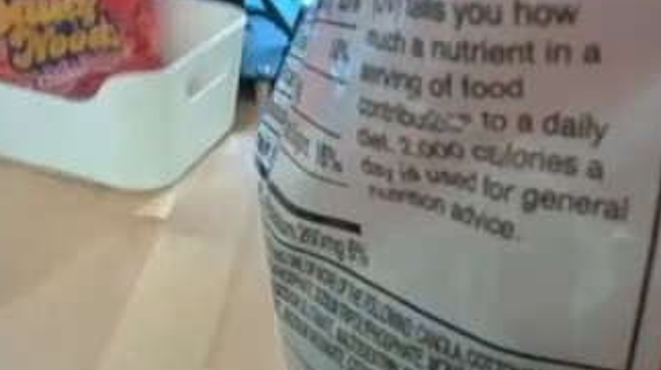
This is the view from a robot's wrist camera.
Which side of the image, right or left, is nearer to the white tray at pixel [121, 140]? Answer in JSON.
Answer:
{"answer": "left"}
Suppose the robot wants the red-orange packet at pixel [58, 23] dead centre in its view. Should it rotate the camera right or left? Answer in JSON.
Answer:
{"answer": "left"}
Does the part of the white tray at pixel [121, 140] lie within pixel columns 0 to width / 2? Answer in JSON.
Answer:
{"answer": "yes"}
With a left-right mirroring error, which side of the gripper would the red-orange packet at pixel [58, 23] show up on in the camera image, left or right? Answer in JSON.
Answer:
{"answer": "right"}
